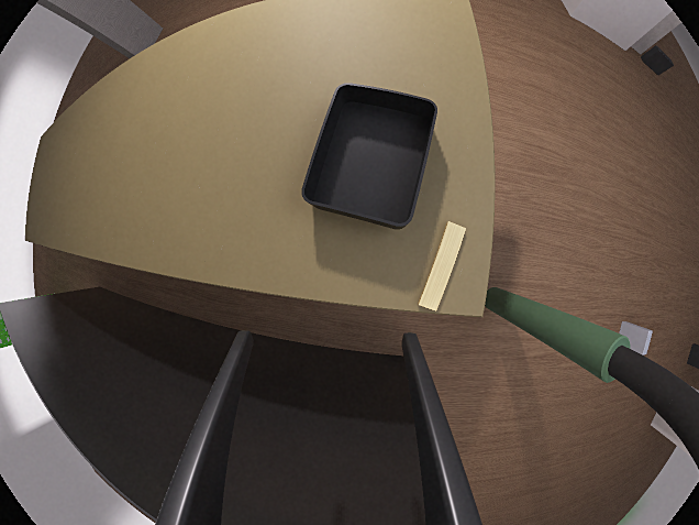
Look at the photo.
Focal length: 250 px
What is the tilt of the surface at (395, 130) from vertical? 90°
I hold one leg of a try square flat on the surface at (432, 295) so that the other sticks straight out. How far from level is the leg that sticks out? 90°
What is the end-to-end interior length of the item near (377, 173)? 15.5cm
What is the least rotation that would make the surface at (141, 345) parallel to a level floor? 90°
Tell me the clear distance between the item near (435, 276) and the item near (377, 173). 4.6cm
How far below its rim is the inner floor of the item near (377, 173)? 4.1cm
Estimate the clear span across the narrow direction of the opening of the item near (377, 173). 11.9cm
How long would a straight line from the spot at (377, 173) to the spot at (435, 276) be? 14.5cm
